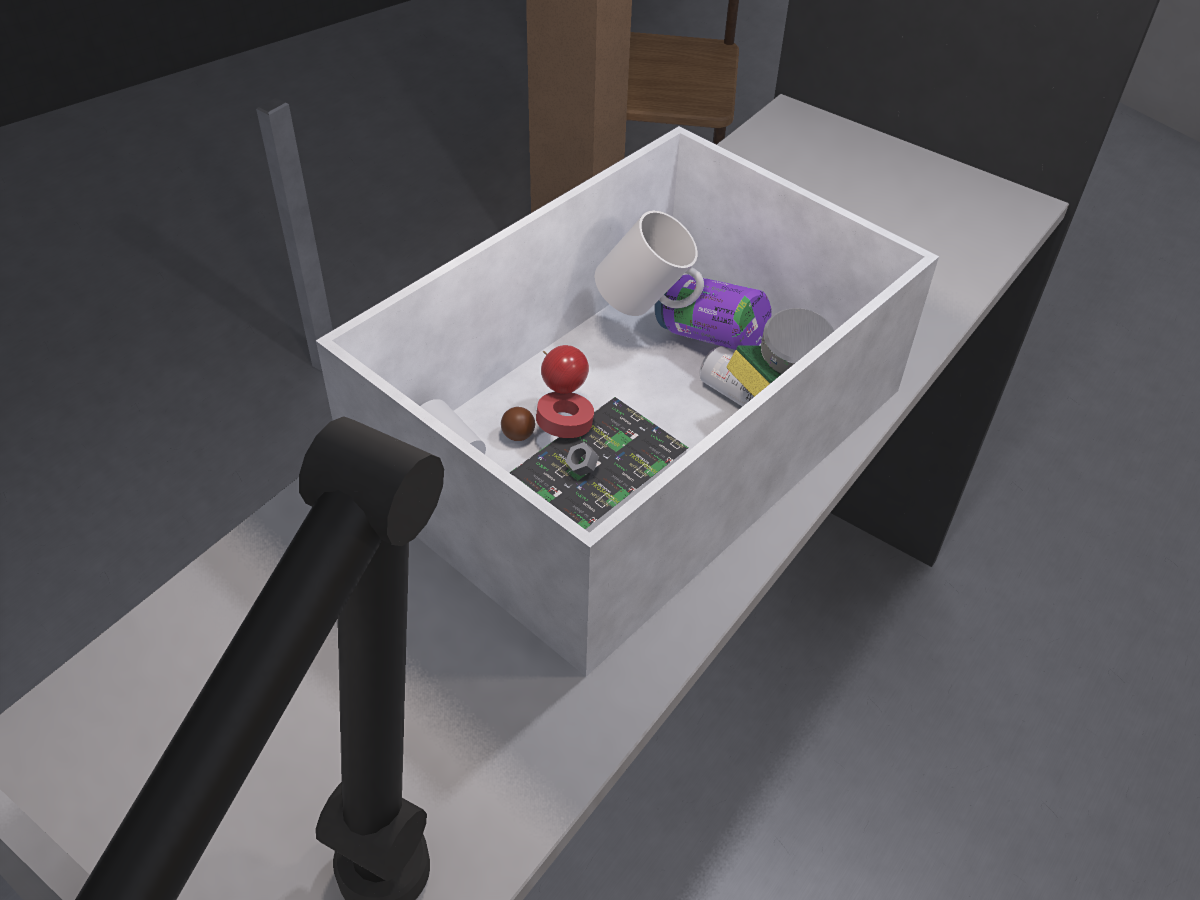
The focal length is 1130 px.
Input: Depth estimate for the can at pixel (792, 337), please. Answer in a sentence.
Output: Along the camera's viewing axis, the can at pixel (792, 337) is 1.33 metres out.
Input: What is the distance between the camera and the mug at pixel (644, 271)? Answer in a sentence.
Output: The depth at the mug at pixel (644, 271) is 1.40 metres.
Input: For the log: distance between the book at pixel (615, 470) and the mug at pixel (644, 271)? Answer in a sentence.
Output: The straight-line distance between the book at pixel (615, 470) and the mug at pixel (644, 271) is 0.25 metres.
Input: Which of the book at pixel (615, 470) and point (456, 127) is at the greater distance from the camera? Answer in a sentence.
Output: Of the two, the book at pixel (615, 470) and point (456, 127), the farther is point (456, 127).
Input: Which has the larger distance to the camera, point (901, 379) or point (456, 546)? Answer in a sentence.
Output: Comparing point (456, 546) and point (901, 379), the more distant object is point (901, 379).
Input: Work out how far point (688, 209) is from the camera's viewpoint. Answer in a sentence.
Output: Point (688, 209) has a depth from the camera of 1.57 metres.
